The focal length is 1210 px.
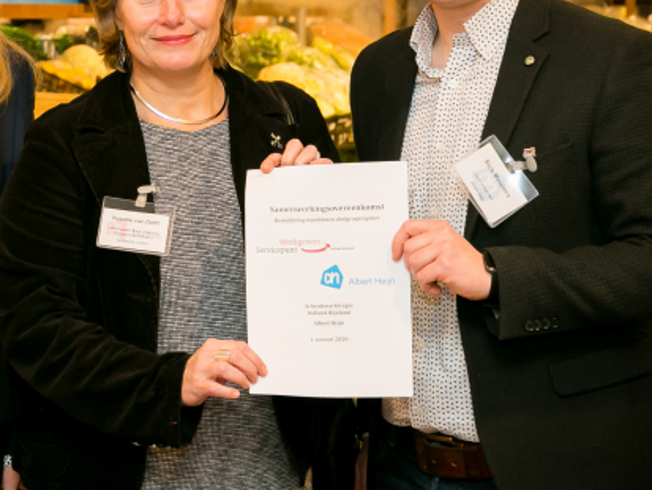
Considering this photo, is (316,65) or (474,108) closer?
(474,108)

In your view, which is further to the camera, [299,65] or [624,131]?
[299,65]

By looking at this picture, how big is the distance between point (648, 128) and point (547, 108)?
15 centimetres

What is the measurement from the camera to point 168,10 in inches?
74.9

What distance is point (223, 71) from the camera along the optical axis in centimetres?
211

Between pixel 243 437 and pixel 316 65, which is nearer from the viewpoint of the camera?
pixel 243 437

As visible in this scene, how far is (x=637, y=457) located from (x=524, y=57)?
0.64 m

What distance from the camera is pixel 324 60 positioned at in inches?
196

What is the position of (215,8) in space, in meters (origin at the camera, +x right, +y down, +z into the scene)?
(-0.18, -0.38, 1.95)

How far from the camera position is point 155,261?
1882 mm

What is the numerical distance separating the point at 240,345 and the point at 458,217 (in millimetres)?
426

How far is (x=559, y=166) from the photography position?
1.90m

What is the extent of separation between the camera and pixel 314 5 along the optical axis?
232 inches

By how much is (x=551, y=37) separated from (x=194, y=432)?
0.84 meters

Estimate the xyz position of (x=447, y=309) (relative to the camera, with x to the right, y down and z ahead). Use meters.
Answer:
(0.19, 0.10, 1.98)

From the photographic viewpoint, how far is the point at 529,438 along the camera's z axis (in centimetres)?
192

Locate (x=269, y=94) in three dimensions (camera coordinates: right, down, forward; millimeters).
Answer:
(-99, -263, 2108)

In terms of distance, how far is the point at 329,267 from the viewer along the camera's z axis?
1.84 m

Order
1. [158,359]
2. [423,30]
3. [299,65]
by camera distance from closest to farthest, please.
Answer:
1. [158,359]
2. [423,30]
3. [299,65]

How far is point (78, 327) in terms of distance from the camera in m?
1.80

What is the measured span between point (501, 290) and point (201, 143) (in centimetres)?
55

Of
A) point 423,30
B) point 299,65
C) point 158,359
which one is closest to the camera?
point 158,359

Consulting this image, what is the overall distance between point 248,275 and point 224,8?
0.52m
